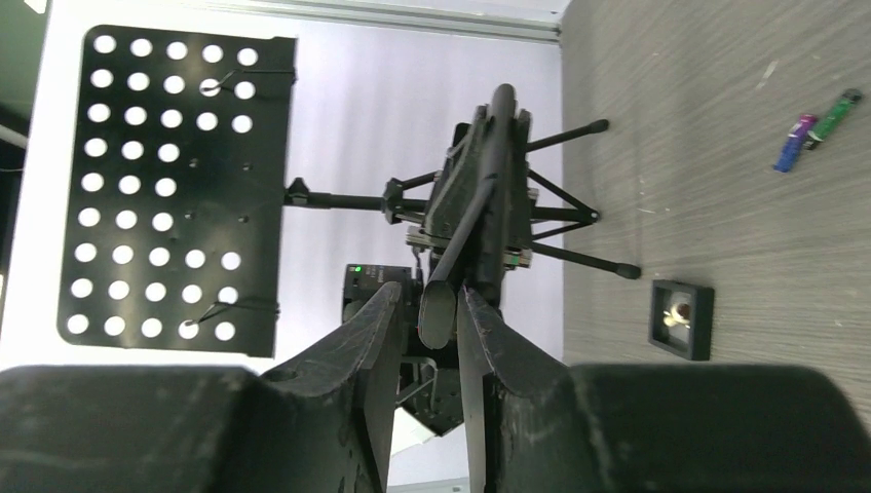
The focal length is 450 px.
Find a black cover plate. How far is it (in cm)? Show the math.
Position in the image: (225, 172)
Edge pixels: (164, 348), (188, 33)
Apparent size = √((188 - 164)² + (348 - 33)²) = 316 px
Actual size ≈ 39.2 cm
Distance = focal length × actual size / apparent size = 450 × 39.2 / 316 = 55.8 cm
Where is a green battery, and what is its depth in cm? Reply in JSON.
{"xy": [850, 97], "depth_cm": 28.8}
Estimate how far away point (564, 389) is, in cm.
3.9
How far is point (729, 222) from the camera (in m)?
0.394
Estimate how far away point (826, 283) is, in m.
0.305
